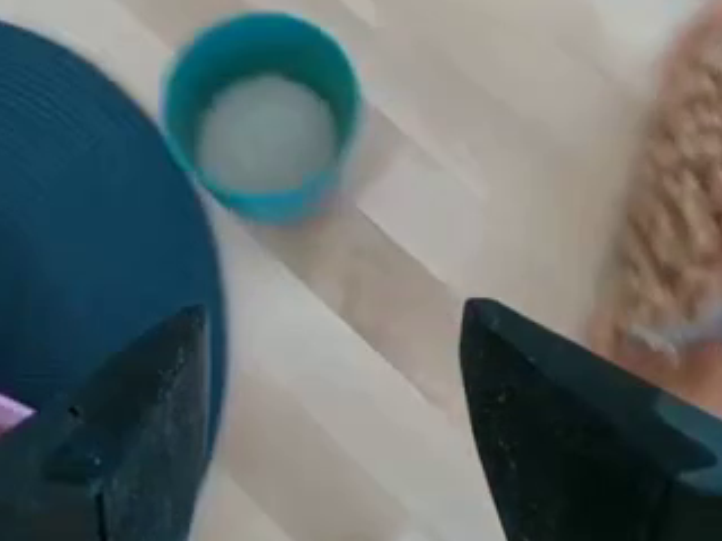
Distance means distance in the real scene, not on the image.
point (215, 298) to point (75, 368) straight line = 3 inches
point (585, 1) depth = 16 inches
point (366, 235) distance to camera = 15 inches
